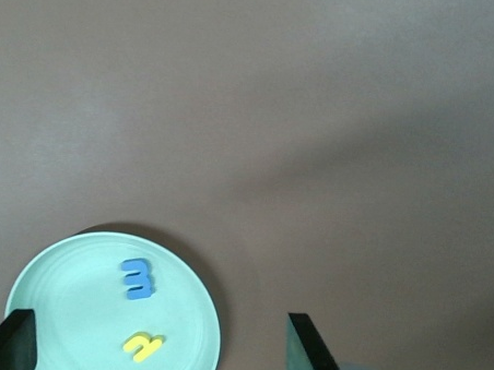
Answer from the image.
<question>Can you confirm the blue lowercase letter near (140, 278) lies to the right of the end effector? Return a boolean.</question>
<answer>false</answer>
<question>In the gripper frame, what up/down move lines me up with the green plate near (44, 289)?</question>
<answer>In the tool frame, the vertical correction needed to align with the green plate near (44, 289) is 7.0 centimeters down.</answer>
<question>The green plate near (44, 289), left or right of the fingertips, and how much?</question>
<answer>I'd say 12.9 centimeters left.</answer>
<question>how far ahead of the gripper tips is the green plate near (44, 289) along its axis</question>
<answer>Around 23.4 centimeters to go.</answer>
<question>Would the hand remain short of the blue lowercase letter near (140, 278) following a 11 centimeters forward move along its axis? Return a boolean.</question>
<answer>true</answer>
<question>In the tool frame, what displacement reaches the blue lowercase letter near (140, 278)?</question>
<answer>Shift 3.5 centimeters left, 5.5 centimeters down and 22.3 centimeters forward.</answer>
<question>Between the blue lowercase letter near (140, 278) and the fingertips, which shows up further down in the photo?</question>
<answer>In the photo, the fingertips appear further down.</answer>
